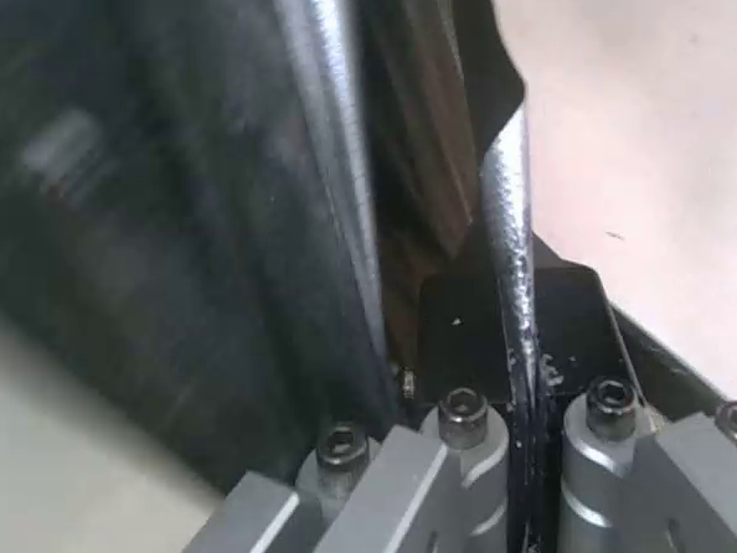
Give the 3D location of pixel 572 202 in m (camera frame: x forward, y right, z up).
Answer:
(0.522, 0.186, 0.050)

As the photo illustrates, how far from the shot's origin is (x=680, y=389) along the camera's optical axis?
50.2cm

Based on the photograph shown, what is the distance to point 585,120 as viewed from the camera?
0.471 m

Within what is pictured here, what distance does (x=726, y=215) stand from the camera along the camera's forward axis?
42.1 centimetres

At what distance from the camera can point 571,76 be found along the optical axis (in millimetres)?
459

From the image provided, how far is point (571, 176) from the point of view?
50.8 cm

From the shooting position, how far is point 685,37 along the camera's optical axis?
38.0 cm

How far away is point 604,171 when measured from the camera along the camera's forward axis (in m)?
0.480

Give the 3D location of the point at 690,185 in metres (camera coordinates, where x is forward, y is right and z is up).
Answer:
(0.431, 0.248, 0.052)

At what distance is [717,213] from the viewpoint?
42.5cm

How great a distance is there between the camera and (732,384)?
486mm
